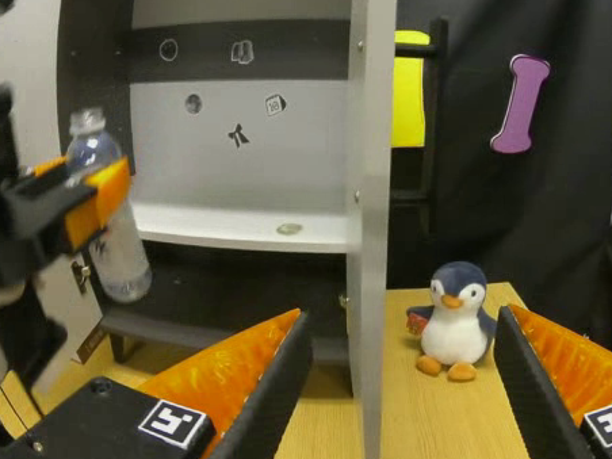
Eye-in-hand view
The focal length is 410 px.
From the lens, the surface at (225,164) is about 809 millimetres away.
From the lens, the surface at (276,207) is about 654 millimetres away.
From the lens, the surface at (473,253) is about 1041 millimetres away.
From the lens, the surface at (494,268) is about 1056 millimetres away.
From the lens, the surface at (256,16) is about 670 millimetres away.
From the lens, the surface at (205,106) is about 763 millimetres away.
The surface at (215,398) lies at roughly 103 millimetres from the camera.
